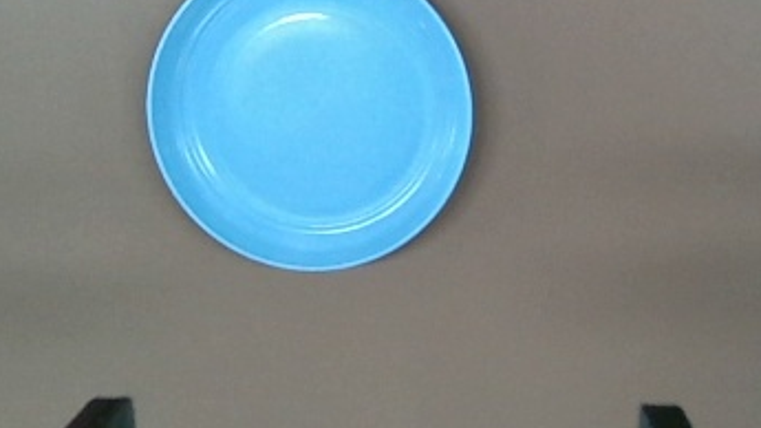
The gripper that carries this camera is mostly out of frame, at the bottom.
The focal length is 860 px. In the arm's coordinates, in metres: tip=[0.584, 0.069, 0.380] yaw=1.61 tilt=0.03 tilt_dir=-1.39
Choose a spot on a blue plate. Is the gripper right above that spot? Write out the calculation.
Blue plate: pixel (312, 111)
Spot straight below the gripper: (447, 139)
Error right in the picture ≈ -0.085 m
Error up in the picture ≈ 0.017 m
Picture right, in the arm's axes = (cos(yaw), sin(yaw)) = (cos(1.61), sin(1.61)) = (-0.039, 0.999)
Picture up, in the arm's axes = (-sin(yaw), cos(yaw)) = (-0.999, -0.039)
Move = error right × picture right + error up × picture up = -0.085 × (-0.039, 0.999) + 0.017 × (-0.999, -0.039) = (-0.014, -0.086) m
Target = tip + move = (0.584, 0.069) + (-0.014, -0.086) = (0.570, -0.017) m
Length of the move = √((-0.014)² + (-0.086)²) = 0.087 m
Lined up (within 0.02 m)? 0.087 ≥ 0.02, so no
